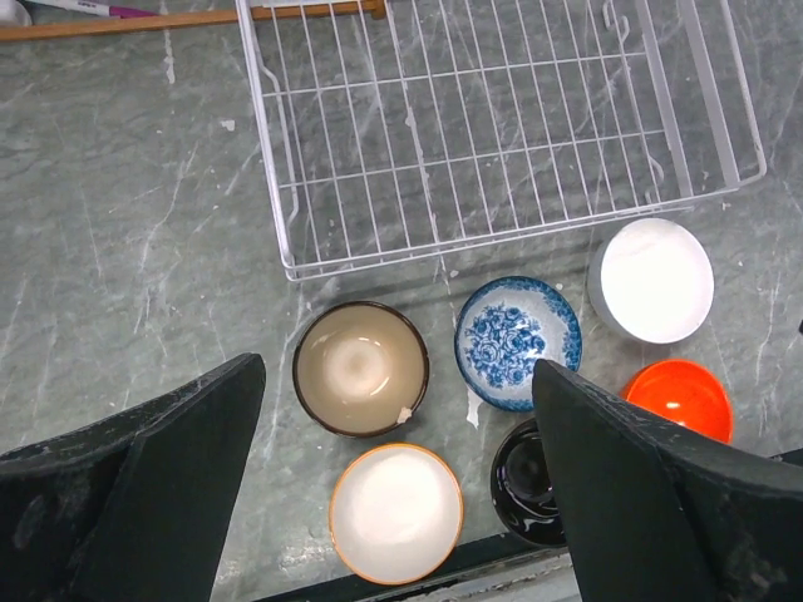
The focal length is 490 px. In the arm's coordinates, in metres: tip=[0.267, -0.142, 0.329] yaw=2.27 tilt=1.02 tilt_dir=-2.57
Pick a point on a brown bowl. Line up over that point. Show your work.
Brown bowl: at (360, 360)
Going straight down, the gripper lands at: (343, 371)
Gap right in the picture ≈ 0.016 m
Gap up in the picture ≈ 0.010 m
Picture right, in the arm's axes = (cos(yaw), sin(yaw)) = (cos(2.27), sin(2.27)) = (-0.644, 0.765)
Picture up, in the arm's axes = (-sin(yaw), cos(yaw)) = (-0.765, -0.644)
Move = gap right × picture right + gap up × picture up = 0.016 × (-0.644, 0.765) + 0.010 × (-0.765, -0.644) = (-0.018, 0.006) m
New position = tip + move = (0.267, -0.142) + (-0.018, 0.006) = (0.249, -0.136) m
Distance to move = √((-0.018)² + 0.006²) = 0.019 m
Already lined up (within 0.02 m)? 0.019 < 0.02, so yes
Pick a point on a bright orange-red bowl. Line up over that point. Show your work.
Bright orange-red bowl: at (675, 389)
Going straight down, the gripper lands at: (343, 371)
Gap right in the picture ≈ 0.319 m
Gap up in the picture ≈ -0.019 m
Picture right, in the arm's axes = (cos(yaw), sin(yaw)) = (cos(2.27), sin(2.27)) = (-0.644, 0.765)
Picture up, in the arm's axes = (-sin(yaw), cos(yaw)) = (-0.765, -0.644)
Move = gap right × picture right + gap up × picture up = 0.319 × (-0.644, 0.765) + (-0.019) × (-0.765, -0.644) = (-0.191, 0.256) m
New position = tip + move = (0.267, -0.142) + (-0.191, 0.256) = (0.076, 0.114) m
Distance to move = √((-0.191)² + 0.256²) = 0.319 m
Already lined up (within 0.02 m)? 0.319 ≥ 0.02, so no
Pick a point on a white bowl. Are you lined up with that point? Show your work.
White bowl: at (650, 276)
Going straight down, the gripper lands at: (343, 371)
Gap right in the picture ≈ 0.308 m
Gap up in the picture ≈ 0.094 m
Picture right, in the arm's axes = (cos(yaw), sin(yaw)) = (cos(2.27), sin(2.27)) = (-0.644, 0.765)
Picture up, in the arm's axes = (-sin(yaw), cos(yaw)) = (-0.765, -0.644)
Move = gap right × picture right + gap up × picture up = 0.308 × (-0.644, 0.765) + 0.094 × (-0.765, -0.644) = (-0.270, 0.175) m
New position = tip + move = (0.267, -0.142) + (-0.270, 0.175) = (-0.003, 0.033) m
Distance to move = √((-0.270)² + 0.175²) = 0.322 m
Lined up (within 0.02 m)? 0.322 ≥ 0.02, so no
